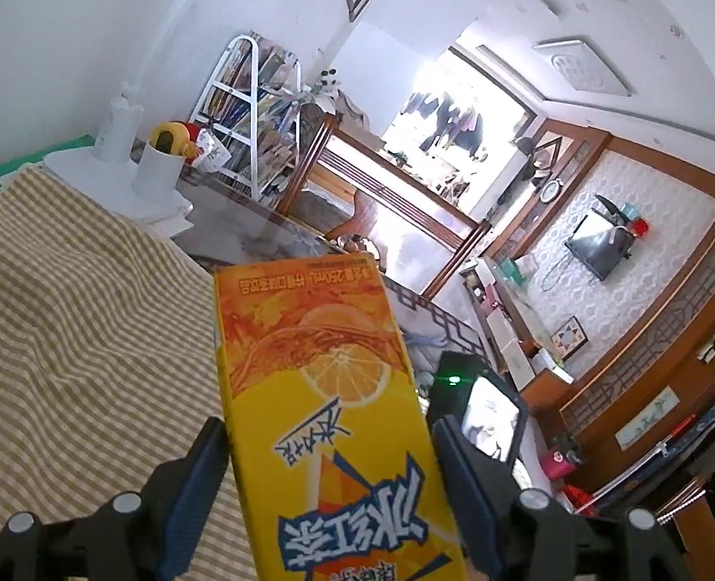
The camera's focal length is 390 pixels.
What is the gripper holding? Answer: A yellow and orange drink carton
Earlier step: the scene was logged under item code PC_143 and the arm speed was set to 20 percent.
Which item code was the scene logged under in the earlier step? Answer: The scene was logged under item code PC_143.
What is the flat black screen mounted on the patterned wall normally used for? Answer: Watching television
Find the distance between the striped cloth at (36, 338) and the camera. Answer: 23.1 cm
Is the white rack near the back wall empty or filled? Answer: The white rack is filled with books or magazines.
